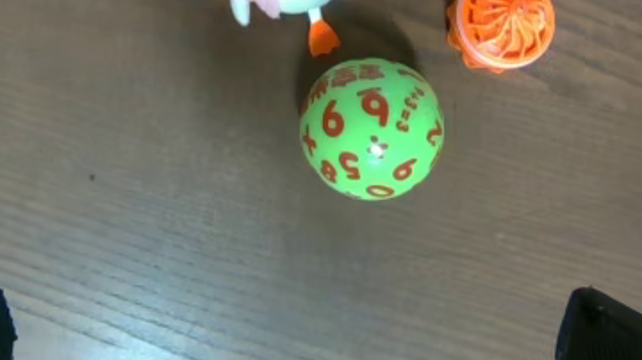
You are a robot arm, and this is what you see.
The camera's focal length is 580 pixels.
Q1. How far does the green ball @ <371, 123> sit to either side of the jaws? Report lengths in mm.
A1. right 41

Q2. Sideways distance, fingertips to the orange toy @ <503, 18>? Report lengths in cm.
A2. right 11.7

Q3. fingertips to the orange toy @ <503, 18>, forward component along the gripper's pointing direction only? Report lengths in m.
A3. 0.216

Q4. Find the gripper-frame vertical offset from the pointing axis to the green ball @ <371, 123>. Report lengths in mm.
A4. down 38

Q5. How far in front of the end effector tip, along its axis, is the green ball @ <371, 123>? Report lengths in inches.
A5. 5.7

